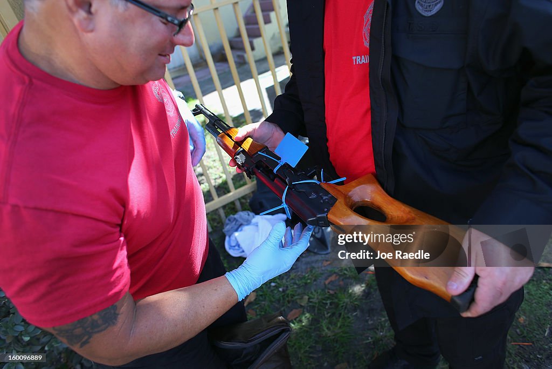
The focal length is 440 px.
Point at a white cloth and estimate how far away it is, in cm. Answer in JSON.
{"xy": [251, 234], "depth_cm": 184.5}
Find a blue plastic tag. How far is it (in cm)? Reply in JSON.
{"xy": [291, 150], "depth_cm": 98.7}
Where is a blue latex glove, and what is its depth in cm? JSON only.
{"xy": [269, 258], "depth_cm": 88.0}
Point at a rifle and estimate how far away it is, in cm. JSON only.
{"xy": [346, 208], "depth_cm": 86.2}
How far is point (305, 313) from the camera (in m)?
1.526
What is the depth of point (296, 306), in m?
1.567
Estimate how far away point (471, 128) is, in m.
0.801
